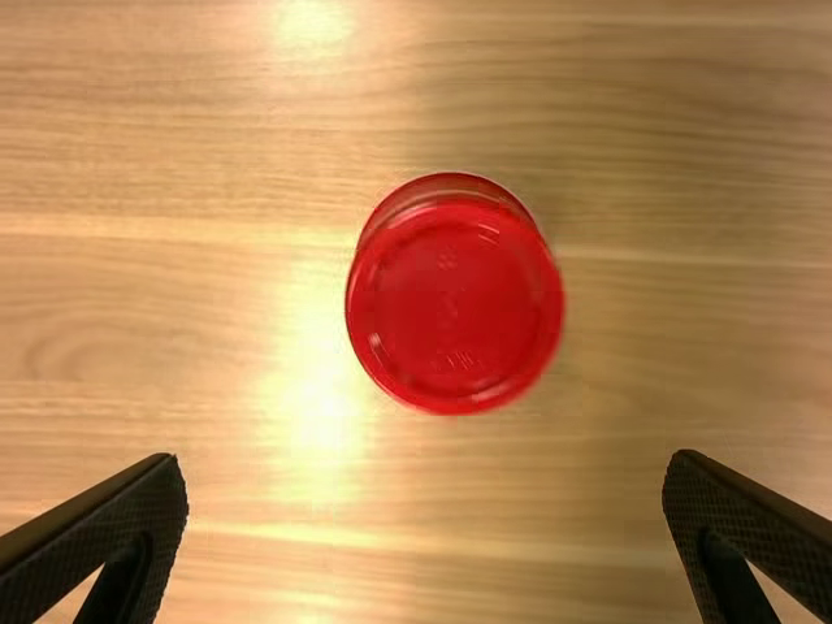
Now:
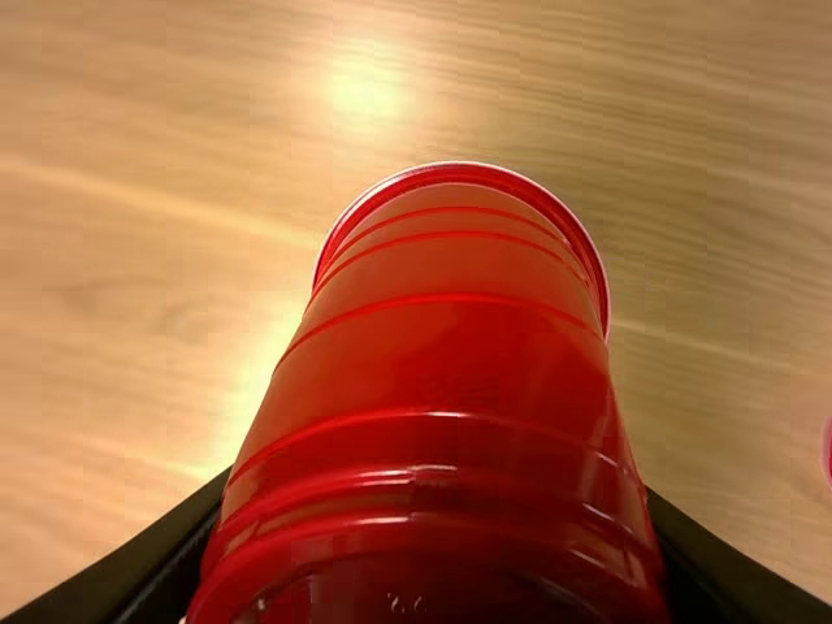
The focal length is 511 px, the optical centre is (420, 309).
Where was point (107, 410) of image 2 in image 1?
[9, 465]
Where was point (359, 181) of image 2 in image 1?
[217, 140]
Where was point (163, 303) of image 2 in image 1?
[33, 335]
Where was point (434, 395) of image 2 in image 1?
moved
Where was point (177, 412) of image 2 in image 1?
[86, 453]
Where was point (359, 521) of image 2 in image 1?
moved
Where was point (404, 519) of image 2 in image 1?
moved
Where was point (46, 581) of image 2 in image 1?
out of view
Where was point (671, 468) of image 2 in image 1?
[669, 413]
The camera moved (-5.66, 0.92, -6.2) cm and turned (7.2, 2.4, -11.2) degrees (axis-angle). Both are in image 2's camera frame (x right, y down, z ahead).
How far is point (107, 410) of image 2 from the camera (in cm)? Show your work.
Match in image 1: (9, 465)
Lens distortion: small
Corrected for the turn = (9, 465) rotated by (-7.2, -2.4, 11.2) degrees = (-76, 452)
Parallax in x = -76 - 107 = -183 px
Pixels from centre = -76 - 420 = -496 px
Depth = (focal length · move right - pixels from centre · move ahead) / parallax = (511 · (-5.66) - (-496) · (-6.2)) / (-183) = (-2892.26 - 3075.2) / (-183) = -5967.46 / (-183) = 32.6 cm
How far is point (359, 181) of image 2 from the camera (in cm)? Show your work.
Match in image 1: (217, 140)
Lens distortion: small
Corrected for the turn = (217, 140) rotated by (-7.2, -2.4, 11.2) degrees = (230, 169)
Parallax in x = 230 - 359 = -129 px
Pixels from centre = 230 - 420 = -190 px
Depth = (focal length · move right - pixels from centre · move ahead) / parallax = (511 · (-5.66) - (-190) · (-6.2)) / (-129) = (-2892.26 - 1178) / (-129) = -4070.26 / (-129) = 31.6 cm
